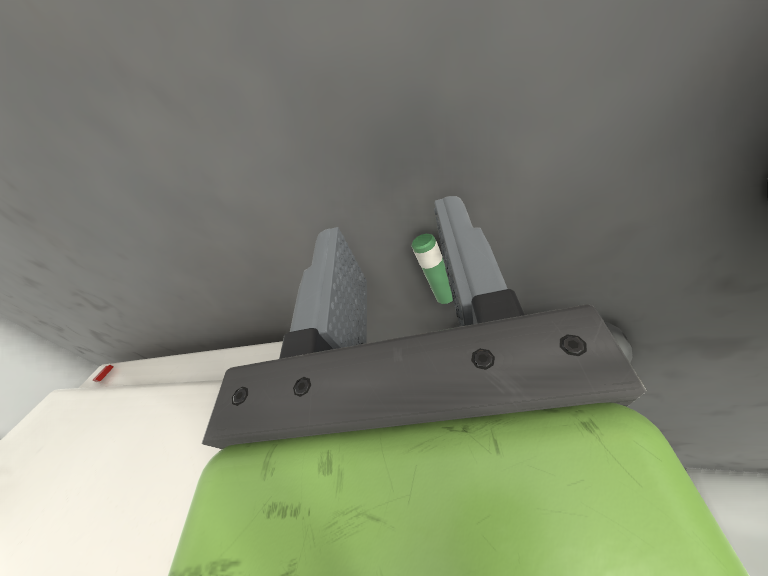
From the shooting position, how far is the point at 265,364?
0.076 metres

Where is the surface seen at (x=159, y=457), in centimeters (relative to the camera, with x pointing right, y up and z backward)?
(-15.3, -11.5, -19.1)

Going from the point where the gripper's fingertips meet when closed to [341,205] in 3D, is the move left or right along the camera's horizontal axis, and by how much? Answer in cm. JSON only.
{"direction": "left", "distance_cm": 3.0}

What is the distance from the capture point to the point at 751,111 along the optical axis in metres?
0.103

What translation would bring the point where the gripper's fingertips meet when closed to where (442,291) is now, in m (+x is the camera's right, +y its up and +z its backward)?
(0.032, -0.022, -0.048)

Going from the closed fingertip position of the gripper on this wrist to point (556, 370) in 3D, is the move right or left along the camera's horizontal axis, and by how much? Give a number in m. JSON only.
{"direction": "right", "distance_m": 0.028}

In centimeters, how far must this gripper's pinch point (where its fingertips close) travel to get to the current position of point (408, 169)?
4.2

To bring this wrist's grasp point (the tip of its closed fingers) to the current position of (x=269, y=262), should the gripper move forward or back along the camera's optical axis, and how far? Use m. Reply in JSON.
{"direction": "forward", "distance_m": 0.079}

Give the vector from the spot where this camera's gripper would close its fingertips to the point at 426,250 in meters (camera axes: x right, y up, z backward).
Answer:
(0.018, 0.002, -0.028)

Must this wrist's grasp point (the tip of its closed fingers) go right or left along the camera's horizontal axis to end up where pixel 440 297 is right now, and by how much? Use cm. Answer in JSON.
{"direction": "right", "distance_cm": 3.1}

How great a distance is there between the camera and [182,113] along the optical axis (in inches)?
5.60

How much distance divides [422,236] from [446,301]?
4.7 cm

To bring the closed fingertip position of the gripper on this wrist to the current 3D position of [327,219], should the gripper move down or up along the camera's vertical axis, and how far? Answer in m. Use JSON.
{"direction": "up", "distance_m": 0.023}

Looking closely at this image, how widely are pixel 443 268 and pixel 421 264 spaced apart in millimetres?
14

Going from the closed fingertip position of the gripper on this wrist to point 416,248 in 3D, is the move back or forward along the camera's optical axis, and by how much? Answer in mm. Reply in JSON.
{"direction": "forward", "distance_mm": 29}

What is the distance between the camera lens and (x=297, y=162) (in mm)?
149

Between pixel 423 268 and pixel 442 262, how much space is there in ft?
0.039

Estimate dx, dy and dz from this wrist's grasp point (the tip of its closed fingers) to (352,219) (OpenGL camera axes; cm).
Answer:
(-2.4, 2.2, -3.9)

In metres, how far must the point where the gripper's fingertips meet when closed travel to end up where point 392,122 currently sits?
0.056

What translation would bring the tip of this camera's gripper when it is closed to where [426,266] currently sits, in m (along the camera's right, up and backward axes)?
(0.020, -0.007, -0.036)
